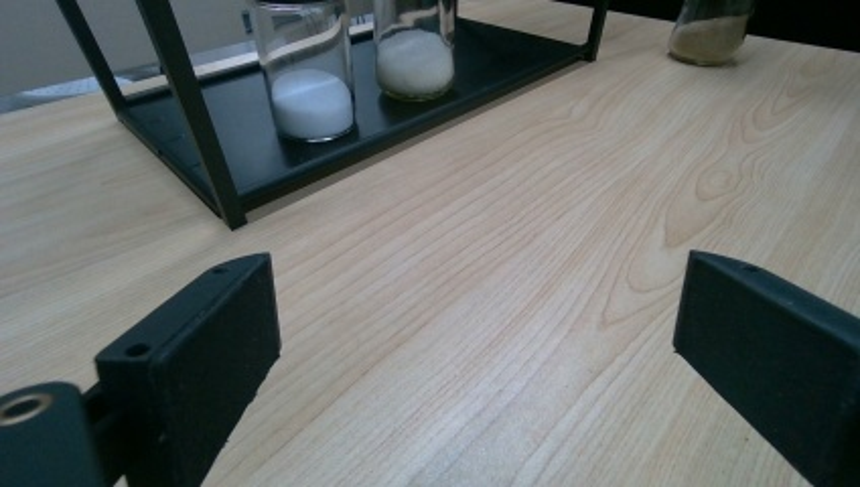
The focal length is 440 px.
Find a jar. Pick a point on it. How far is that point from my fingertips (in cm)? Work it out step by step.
Where the fingertips would meet: at (467, 273), depth ~ 11.4 cm
Jar: at (299, 27), depth ~ 24.8 cm
Ahead = object depth - fingertip depth = 24.8 - 11.4 = 13.4 cm
Right of the fingertips ~ -8.4 cm
Down from the fingertips ~ -13.0 cm
Distance = sqrt(ahead**2 + right**2 + down**2) = sqrt(13.4**2 + (-8.4)**2 + (-13.0)**2) = 20.5 cm
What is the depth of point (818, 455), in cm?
6.3
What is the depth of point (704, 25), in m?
0.42
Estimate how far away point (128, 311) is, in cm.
19.6
